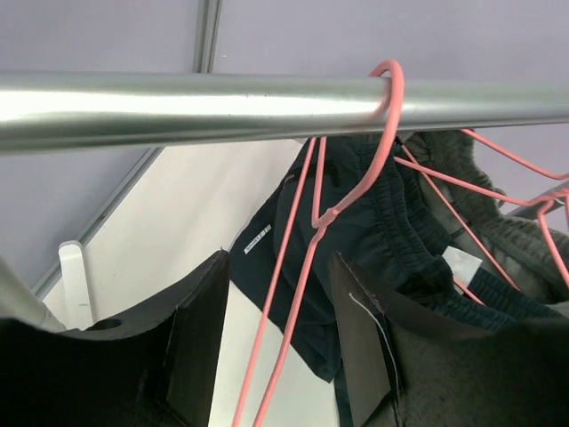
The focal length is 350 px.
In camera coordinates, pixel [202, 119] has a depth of 9.5 centimetres.
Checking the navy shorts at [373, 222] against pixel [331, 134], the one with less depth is pixel [331, 134].
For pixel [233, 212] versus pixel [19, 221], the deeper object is pixel [233, 212].
